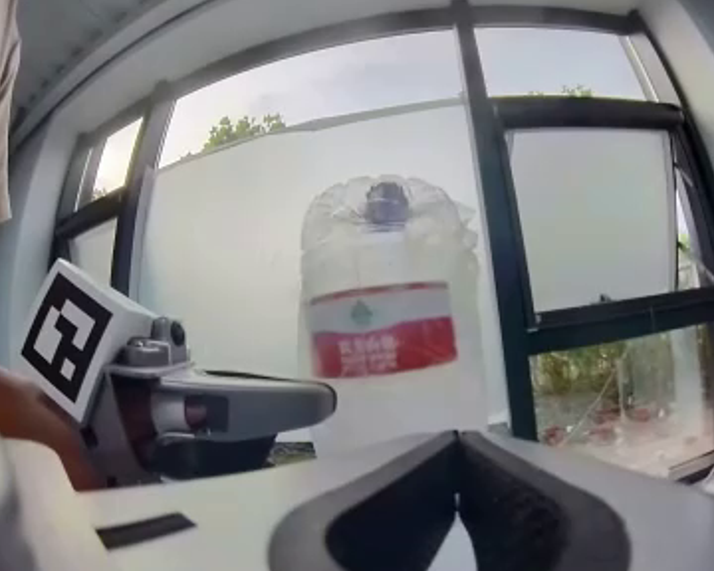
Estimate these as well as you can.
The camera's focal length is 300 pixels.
Measured from the camera, the bottle at (387, 300) is 33.4 centimetres away.
Comparing the surface at (627, 221) with the surface at (320, 332), the nearer to the camera is the surface at (320, 332).
A straight line from the surface at (455, 141) to the bottle at (387, 300) would be 90.5 centimetres long.
